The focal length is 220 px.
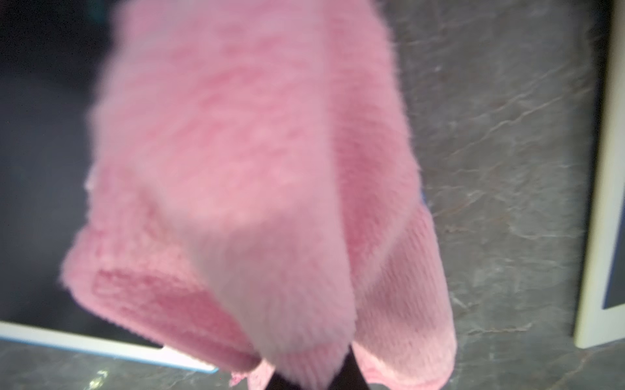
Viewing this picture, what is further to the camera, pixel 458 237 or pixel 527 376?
pixel 527 376

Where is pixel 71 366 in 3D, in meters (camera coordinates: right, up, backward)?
(-0.133, -0.090, -0.121)

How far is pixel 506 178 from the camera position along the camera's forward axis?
90mm

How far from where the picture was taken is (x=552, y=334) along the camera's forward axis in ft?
0.401

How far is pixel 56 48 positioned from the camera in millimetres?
71

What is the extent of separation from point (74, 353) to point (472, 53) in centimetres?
22.6

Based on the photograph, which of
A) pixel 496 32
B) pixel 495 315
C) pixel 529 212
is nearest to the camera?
pixel 496 32

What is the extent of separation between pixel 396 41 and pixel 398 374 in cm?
12.0

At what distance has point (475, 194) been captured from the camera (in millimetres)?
92

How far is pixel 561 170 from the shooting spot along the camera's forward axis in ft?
0.293

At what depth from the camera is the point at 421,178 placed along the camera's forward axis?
0.293 feet

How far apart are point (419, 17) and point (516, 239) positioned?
3.89 inches

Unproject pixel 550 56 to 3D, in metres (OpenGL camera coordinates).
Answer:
(0.082, 0.044, -0.075)

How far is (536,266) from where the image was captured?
10.6 centimetres

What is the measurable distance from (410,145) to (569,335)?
0.149 meters

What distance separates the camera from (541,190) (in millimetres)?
92

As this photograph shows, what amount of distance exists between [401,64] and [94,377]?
0.701ft

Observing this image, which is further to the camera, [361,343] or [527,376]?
[527,376]

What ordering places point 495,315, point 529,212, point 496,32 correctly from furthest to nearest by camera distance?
point 495,315 → point 529,212 → point 496,32

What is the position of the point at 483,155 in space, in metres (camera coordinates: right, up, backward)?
(0.068, 0.013, -0.087)

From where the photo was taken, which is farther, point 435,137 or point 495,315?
point 495,315

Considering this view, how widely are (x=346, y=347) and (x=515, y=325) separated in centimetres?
11.3

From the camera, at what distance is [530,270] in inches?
4.20
